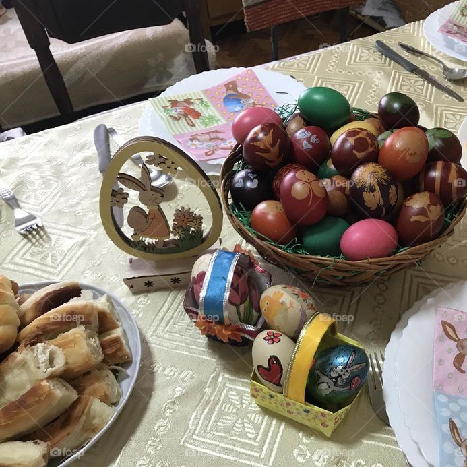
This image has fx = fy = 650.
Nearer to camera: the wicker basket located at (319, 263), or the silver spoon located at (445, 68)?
The closer one is the wicker basket.

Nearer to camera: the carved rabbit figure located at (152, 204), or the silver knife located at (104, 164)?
The closer one is the carved rabbit figure.

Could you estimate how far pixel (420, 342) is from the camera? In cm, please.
Its depth is about 70.0cm.

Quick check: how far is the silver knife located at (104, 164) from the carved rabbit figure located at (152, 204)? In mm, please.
It's about 218mm.

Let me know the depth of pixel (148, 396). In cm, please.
I'd estimate 69.0cm.

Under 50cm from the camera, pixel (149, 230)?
No.

